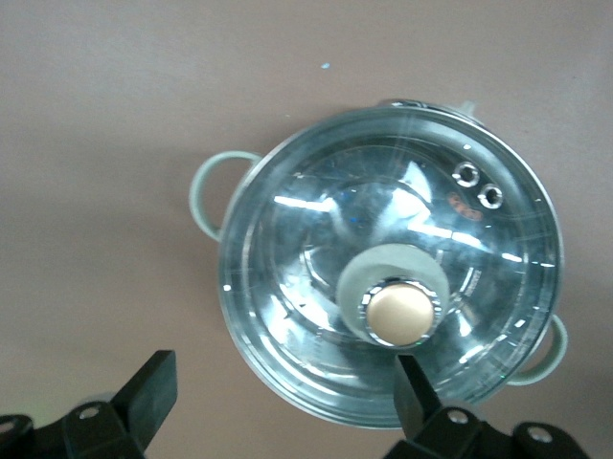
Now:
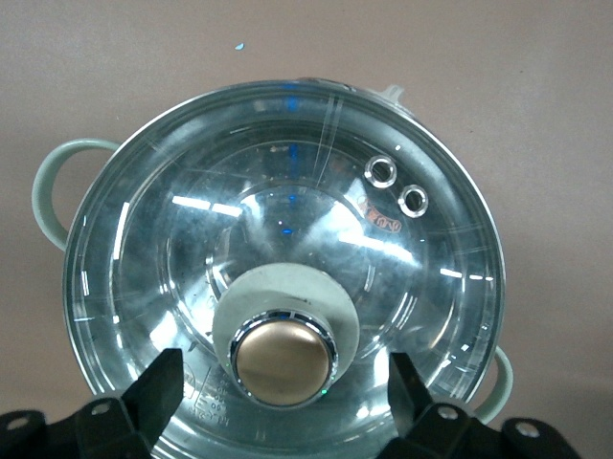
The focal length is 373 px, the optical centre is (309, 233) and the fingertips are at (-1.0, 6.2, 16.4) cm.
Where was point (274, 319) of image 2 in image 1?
[394, 283]
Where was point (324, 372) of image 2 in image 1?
[430, 321]
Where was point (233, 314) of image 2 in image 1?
[357, 281]
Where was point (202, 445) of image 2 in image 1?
[312, 388]
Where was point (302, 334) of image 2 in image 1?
[415, 293]
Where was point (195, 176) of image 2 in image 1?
[293, 180]
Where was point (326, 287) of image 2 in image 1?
[425, 261]
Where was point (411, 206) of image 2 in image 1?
[489, 200]
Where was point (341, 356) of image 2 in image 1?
[440, 310]
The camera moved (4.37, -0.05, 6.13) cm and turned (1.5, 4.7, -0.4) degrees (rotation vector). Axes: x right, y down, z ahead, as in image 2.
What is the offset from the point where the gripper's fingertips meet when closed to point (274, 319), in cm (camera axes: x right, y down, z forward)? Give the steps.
In image 1: (394, 283)
Lens distortion: small
Without the rotation = (394, 283) rotated by (-1.5, -4.7, 0.4) degrees = (362, 293)
Parallax in x = 362 - 274 = 88 px
Pixels from centre = 362 - 309 = 53 px
Depth = (focal length * move right - pixels from centre * move ahead) / parallax = (373 * 4.37 - 53 * 6.13) / 88 = (1630.01 - 324.89) / 88 = 1305.12 / 88 = 14.8 cm
Right of the camera = (x - centre x) * depth / focal length = (274 - 309) * 14.8 / 373 = -1.4 cm
Down from the camera = (y - centre y) * depth / focal length = (319 - 233) * 14.8 / 373 = 3.4 cm
Offset = (right, down, depth) - fingertips = (-1.4, 3.4, 14.8) - (-1.0, 6.2, 16.4) = (-0.4, -2.8, -1.6) cm
Between the fingers? no
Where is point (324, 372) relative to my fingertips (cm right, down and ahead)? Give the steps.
In image 1: (430, 321)
Lens distortion: small
Without the rotation = (430, 321) rotated by (-1.5, -4.7, 0.4) degrees = (397, 330)
Parallax in x = 397 - 324 = 73 px
Pixels from centre = 397 - 309 = 88 px
Depth = (focal length * move right - pixels from centre * move ahead) / parallax = (373 * 4.37 - 88 * 6.13) / 73 = (1630.01 - 539.44) / 73 = 1090.57 / 73 = 14.9 cm
Right of the camera = (x - centre x) * depth / focal length = (324 - 309) * 14.9 / 373 = 0.6 cm
Down from the camera = (y - centre y) * depth / focal length = (372 - 233) * 14.9 / 373 = 5.6 cm
Offset = (right, down, depth) - fingertips = (0.6, 5.6, 14.9) - (-1.0, 6.2, 16.4) = (1.6, -0.6, -1.5) cm
Between the fingers? yes
